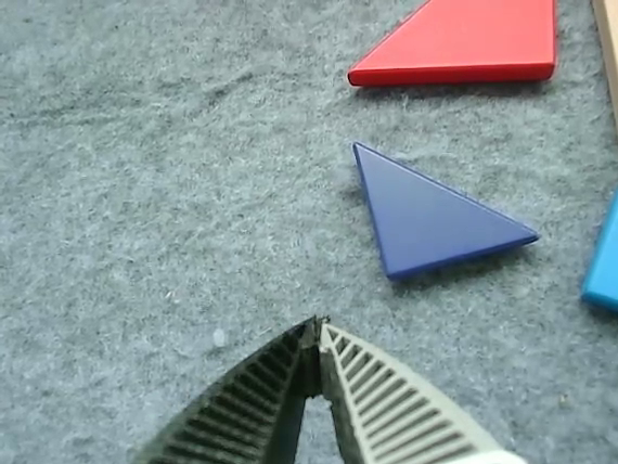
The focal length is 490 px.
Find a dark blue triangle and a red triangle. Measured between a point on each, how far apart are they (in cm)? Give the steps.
Dark blue triangle: at (429, 227), depth ≈ 15.0 cm
Red triangle: at (453, 40), depth ≈ 16.5 cm
Offset in the image plane ≈ 6.4 cm
Depth offset = 16.5 - 15.0 = 1.5 cm
Total distance = √(offset in the image plane² + depth offset²) = √(6.4² + 1.5²) = 6.6 cm
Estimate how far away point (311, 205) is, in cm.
17.0
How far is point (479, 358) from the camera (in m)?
0.147
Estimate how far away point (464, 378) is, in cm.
14.7
